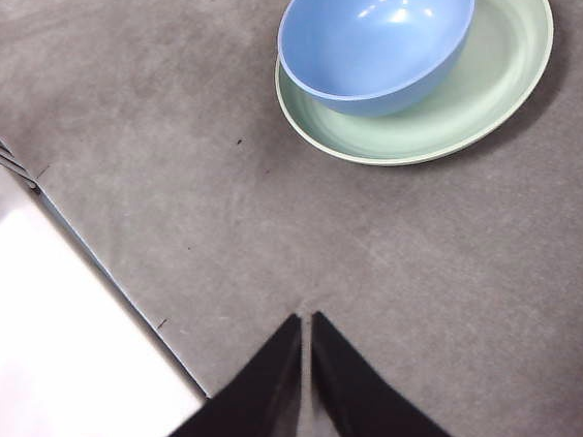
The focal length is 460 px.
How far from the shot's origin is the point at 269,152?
1.239 ft

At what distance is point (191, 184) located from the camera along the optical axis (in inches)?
15.43

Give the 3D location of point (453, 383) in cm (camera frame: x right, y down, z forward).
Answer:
(9.3, 9.5, 26.7)

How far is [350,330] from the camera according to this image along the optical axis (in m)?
0.299

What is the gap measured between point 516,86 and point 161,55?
0.329m

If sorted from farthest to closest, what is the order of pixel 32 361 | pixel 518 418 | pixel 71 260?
pixel 71 260, pixel 32 361, pixel 518 418

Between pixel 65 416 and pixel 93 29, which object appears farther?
pixel 93 29

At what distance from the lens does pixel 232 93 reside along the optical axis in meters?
0.416

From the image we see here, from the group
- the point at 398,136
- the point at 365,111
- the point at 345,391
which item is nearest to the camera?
the point at 345,391

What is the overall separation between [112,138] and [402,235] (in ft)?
0.956

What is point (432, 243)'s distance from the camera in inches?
11.87

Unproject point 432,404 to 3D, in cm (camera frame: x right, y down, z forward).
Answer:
(8.1, 10.7, 26.7)

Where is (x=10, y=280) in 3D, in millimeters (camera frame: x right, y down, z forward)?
(-245, 54, 416)

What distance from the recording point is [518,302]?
0.888 feet

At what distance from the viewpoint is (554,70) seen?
1.043 feet

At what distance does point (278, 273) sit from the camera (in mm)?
333

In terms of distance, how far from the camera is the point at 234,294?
339 millimetres

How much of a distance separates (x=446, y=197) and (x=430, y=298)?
0.226 feet

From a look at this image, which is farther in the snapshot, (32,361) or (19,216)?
(19,216)

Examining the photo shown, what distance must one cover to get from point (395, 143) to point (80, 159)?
0.979ft

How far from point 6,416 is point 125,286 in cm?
13.1

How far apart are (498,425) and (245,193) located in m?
0.231

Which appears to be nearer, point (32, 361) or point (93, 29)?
point (32, 361)
